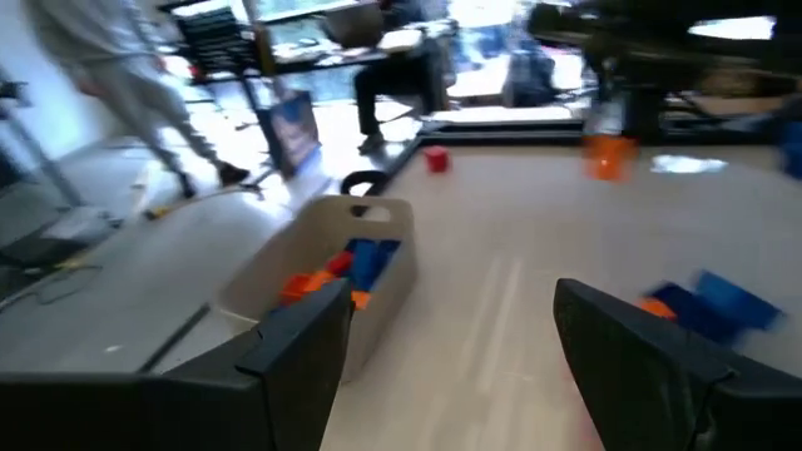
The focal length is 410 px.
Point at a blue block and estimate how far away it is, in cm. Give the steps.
Location: (736, 305)
Opposite edges: (727, 317), (742, 288)
Size in pixels = √((742 − 727)² + (317 − 288)²) = 33 px
Actual size ≈ 2.3 cm
Distance = focal length × actual size ÷ size in pixels = 410 × 2.3 ÷ 33 = 28.6 cm
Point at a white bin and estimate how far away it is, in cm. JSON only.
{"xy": [298, 249], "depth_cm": 47.1}
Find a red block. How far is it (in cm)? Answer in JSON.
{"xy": [338, 264], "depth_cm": 45.2}
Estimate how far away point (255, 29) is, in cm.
214.3
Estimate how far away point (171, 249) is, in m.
2.42
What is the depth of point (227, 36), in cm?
221.0
